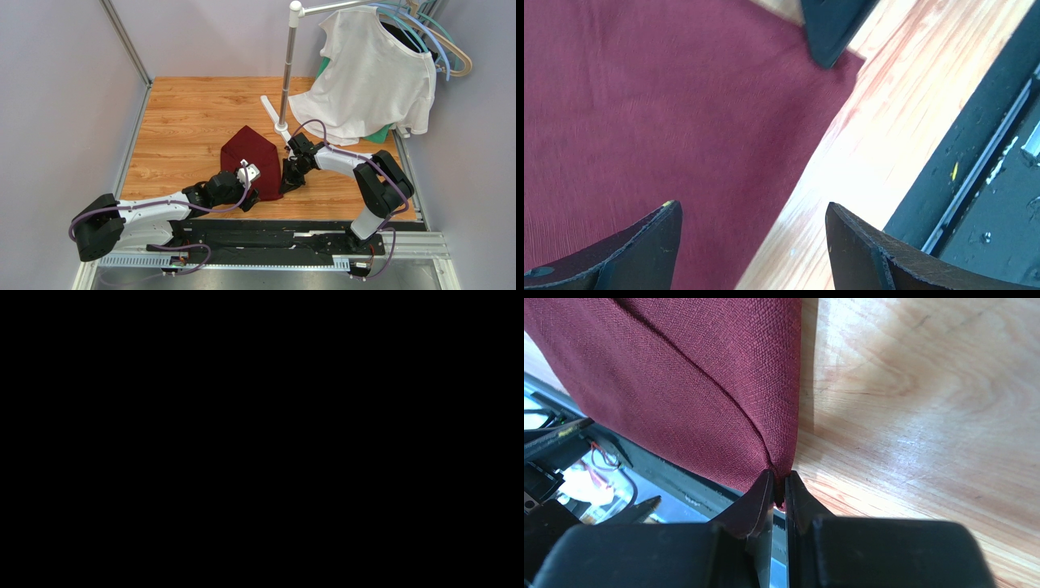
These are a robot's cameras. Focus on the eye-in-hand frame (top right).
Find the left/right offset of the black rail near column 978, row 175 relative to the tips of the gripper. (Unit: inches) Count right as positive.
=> +6.1
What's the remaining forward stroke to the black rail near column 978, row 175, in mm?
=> 65
